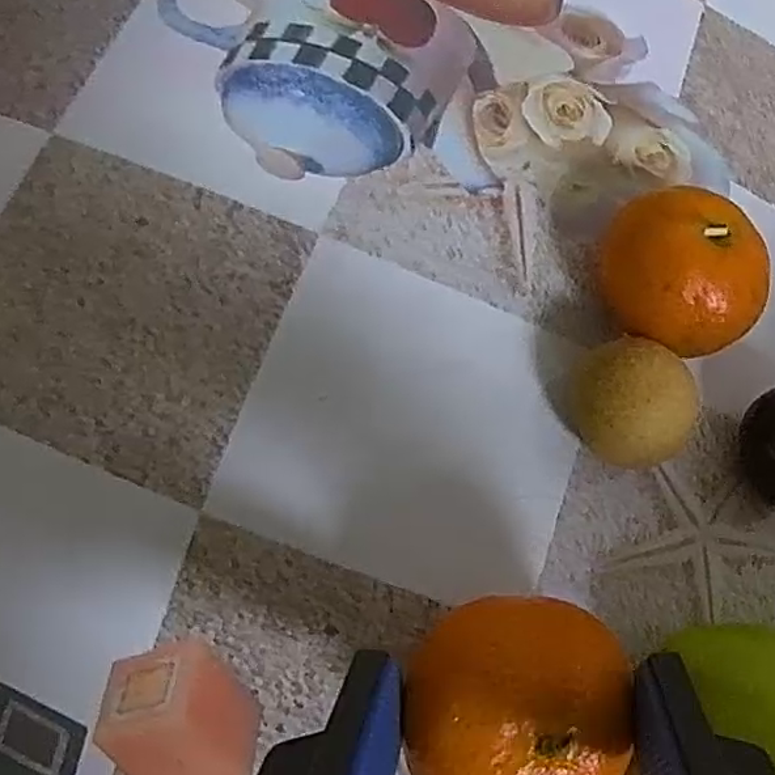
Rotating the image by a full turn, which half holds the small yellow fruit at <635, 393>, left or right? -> Right
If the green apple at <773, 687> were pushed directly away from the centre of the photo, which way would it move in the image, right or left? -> Right
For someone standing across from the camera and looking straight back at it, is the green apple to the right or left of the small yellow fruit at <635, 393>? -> Left
